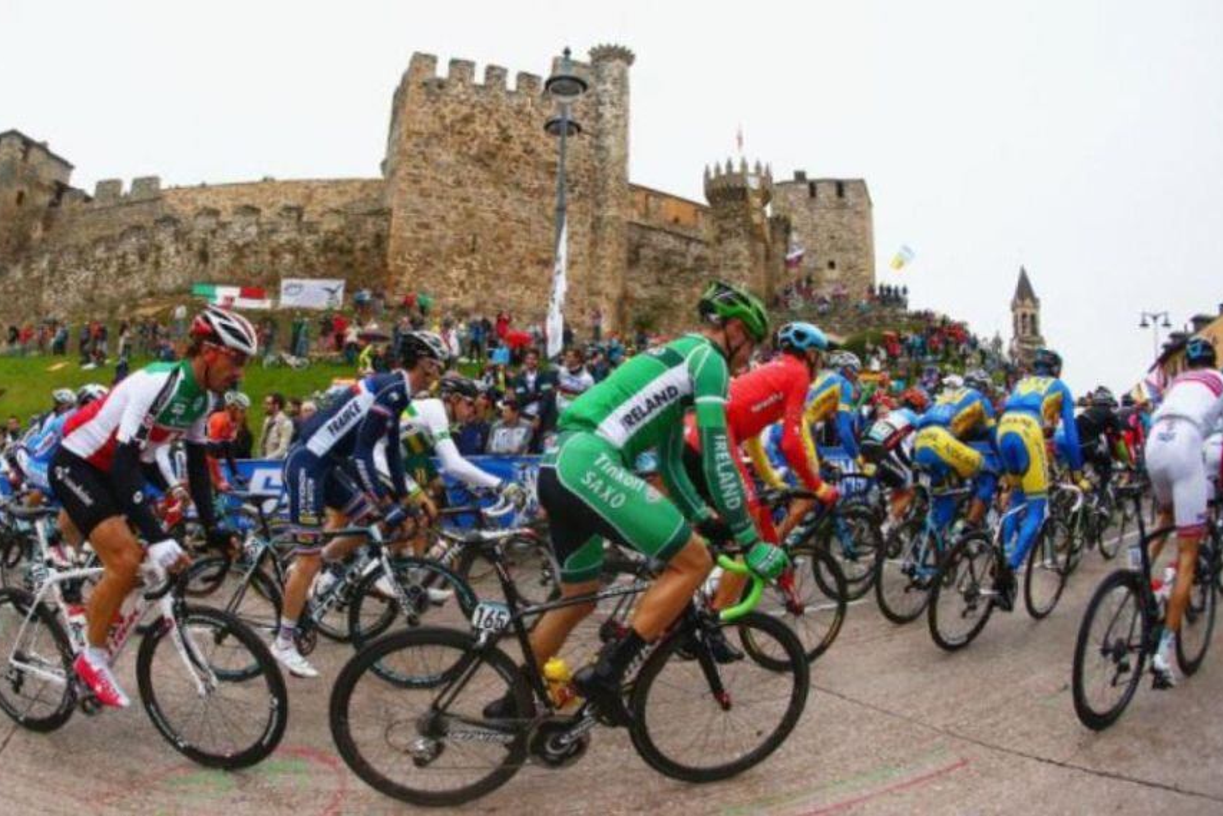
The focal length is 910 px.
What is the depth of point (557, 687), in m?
3.902
